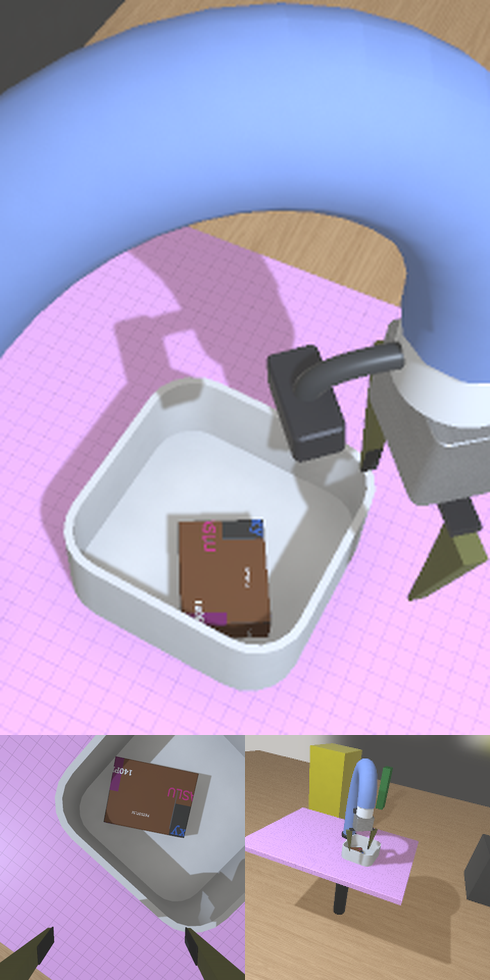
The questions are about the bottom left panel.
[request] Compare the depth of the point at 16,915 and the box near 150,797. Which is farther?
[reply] point at 16,915
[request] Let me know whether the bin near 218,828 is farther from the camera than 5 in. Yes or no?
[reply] yes
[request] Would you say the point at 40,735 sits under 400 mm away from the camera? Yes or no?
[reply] yes
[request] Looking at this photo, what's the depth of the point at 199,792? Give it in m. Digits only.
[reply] 0.228
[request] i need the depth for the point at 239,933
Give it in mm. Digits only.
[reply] 249
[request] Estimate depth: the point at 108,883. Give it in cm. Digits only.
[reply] 24.4
